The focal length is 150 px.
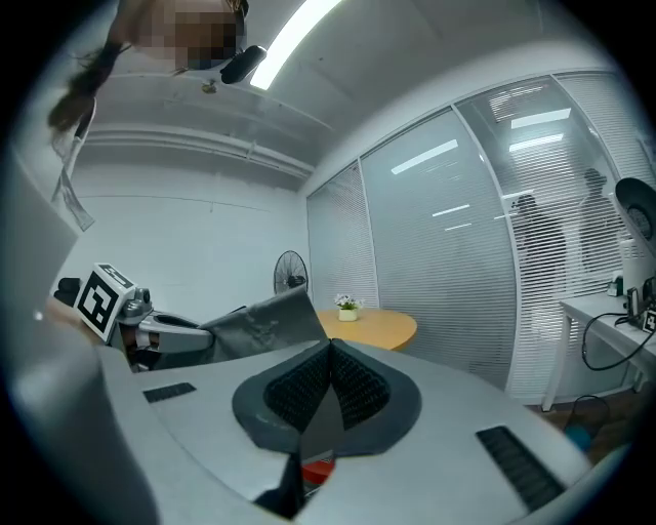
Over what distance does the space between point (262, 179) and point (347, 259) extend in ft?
6.113

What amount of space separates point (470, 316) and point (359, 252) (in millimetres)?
1112

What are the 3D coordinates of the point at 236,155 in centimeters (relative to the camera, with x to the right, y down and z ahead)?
(-124.6, -141.5, 160.0)

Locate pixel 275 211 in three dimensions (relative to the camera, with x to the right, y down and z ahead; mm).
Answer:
(-850, -780, 2212)

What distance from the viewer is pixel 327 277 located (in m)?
1.942

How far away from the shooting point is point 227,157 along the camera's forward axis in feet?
5.942

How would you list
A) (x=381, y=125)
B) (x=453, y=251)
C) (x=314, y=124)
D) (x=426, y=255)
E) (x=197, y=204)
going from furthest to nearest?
1. (x=314, y=124)
2. (x=197, y=204)
3. (x=381, y=125)
4. (x=426, y=255)
5. (x=453, y=251)

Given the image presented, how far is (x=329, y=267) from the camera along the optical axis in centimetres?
191.7

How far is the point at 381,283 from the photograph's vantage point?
4.494ft

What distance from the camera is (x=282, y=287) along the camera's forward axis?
72.62 inches

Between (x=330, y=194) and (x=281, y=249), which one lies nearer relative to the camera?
(x=330, y=194)

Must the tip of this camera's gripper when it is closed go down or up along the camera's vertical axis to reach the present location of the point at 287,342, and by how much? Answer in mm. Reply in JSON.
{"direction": "down", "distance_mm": 60}

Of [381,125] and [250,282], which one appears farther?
[250,282]

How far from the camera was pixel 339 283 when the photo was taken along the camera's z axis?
69.73 inches

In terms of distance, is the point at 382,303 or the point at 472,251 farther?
the point at 382,303

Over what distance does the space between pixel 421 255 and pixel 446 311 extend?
456 mm

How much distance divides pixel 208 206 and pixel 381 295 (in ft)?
7.648

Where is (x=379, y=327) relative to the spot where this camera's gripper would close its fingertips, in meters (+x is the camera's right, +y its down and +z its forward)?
(0.279, 0.309, 0.700)

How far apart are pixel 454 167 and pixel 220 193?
2.610 meters

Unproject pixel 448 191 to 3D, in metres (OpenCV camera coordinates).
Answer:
(0.874, -0.535, 0.928)

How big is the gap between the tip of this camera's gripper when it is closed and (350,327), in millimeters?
827

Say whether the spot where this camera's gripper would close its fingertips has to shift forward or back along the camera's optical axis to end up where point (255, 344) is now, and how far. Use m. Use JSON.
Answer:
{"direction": "forward", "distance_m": 0.077}

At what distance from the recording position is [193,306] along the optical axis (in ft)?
4.633

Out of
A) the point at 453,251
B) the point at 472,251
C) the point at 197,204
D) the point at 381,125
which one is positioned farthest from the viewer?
the point at 197,204

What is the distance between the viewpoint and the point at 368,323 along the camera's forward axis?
90.6 cm

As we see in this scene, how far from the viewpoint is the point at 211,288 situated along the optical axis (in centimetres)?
157.7

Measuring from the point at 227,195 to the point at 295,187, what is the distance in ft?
3.783
